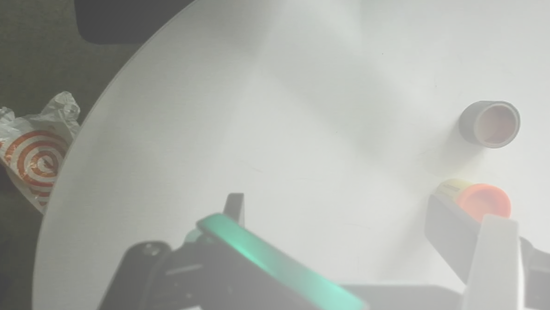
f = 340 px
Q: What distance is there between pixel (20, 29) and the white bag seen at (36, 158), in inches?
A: Approximately 17.8 in.
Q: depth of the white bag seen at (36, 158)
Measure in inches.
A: Approximately 41.2 in.
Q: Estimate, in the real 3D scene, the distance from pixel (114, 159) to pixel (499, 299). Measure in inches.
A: Approximately 14.4 in.
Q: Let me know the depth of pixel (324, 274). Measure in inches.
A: Approximately 15.3 in.
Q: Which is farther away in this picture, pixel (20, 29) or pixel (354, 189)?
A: Pixel (20, 29).
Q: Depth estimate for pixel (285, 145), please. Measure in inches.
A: Approximately 14.3 in.
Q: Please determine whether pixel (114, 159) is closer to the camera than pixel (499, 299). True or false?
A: False.
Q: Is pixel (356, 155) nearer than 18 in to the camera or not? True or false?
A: True.
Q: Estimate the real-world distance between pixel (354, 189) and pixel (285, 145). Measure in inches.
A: Approximately 3.5 in.
